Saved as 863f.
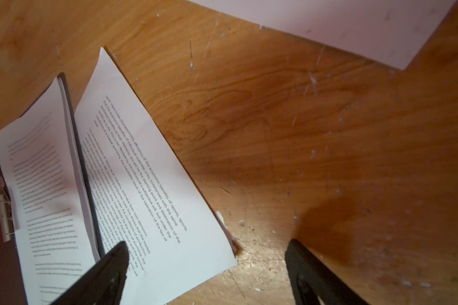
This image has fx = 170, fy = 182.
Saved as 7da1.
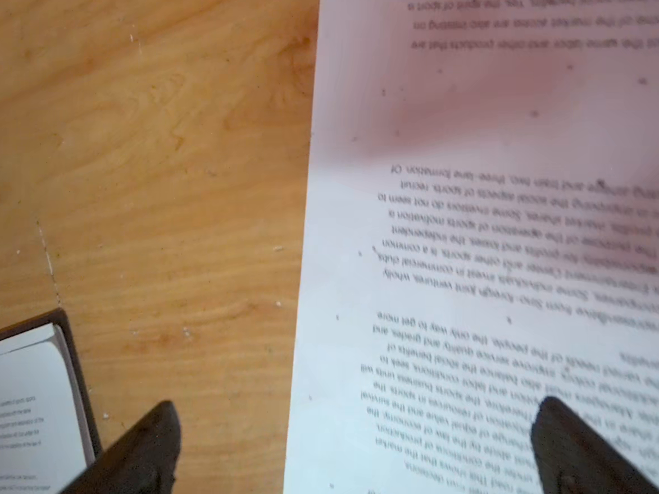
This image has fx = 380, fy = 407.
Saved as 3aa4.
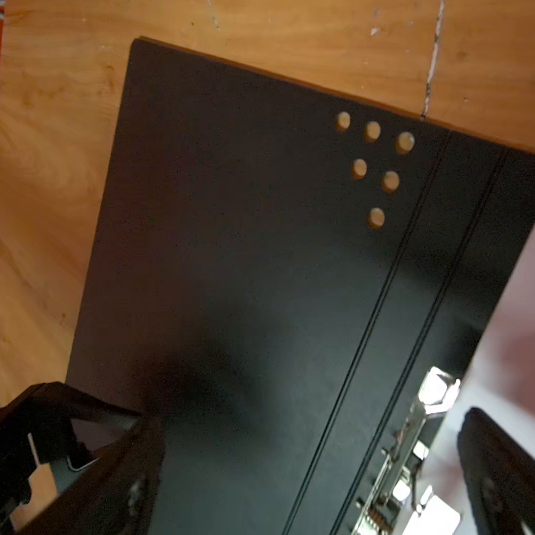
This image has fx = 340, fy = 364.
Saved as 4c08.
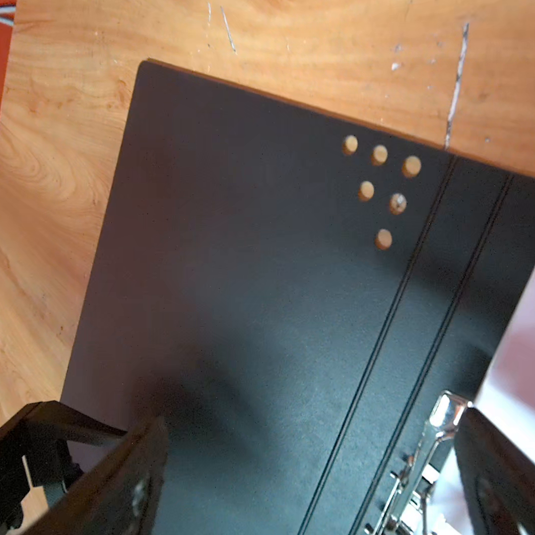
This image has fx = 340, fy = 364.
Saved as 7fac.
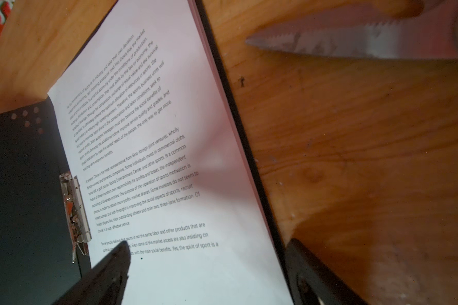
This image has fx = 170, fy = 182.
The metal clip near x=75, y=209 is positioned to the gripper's left.
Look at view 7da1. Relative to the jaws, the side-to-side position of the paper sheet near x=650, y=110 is 9.1 centimeters to the right.
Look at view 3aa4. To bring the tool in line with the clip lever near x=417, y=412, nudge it right.
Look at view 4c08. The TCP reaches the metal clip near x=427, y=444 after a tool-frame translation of 4.4 centimeters to the right, 3.7 centimeters down and 1.9 centimeters forward.
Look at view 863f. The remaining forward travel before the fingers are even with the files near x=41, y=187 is 14.4 centimeters.
